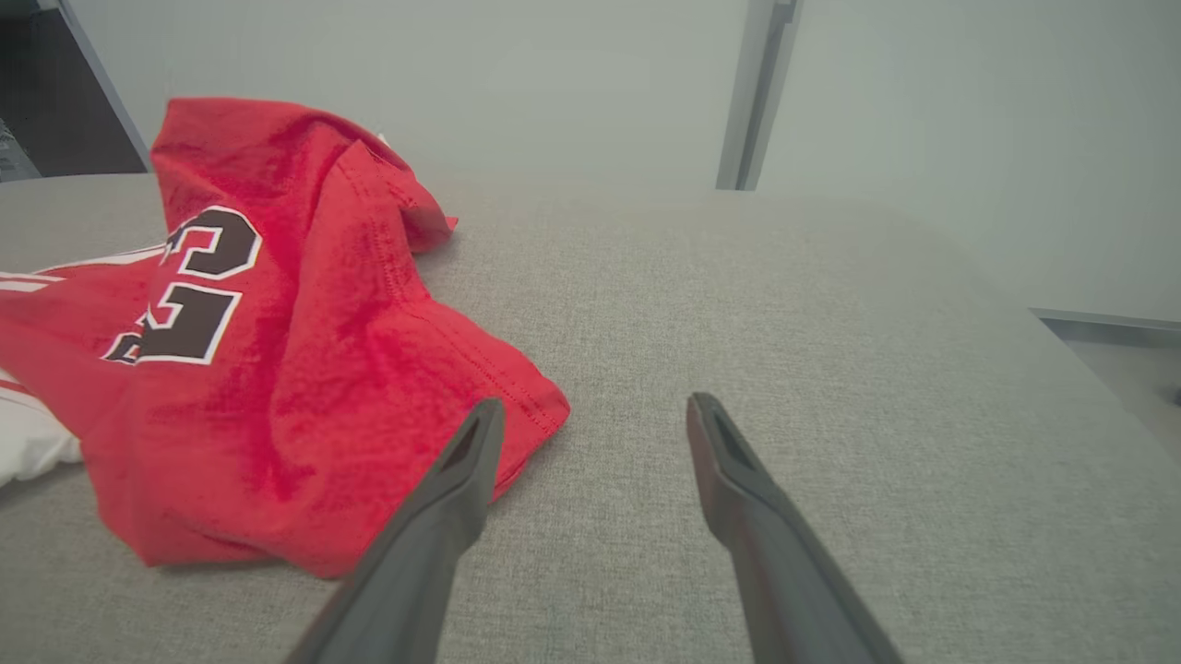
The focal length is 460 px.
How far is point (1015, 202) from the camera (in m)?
0.691
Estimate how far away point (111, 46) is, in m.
0.652
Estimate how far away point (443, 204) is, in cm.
36.2
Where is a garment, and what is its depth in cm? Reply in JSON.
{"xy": [247, 358], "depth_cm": 18.9}
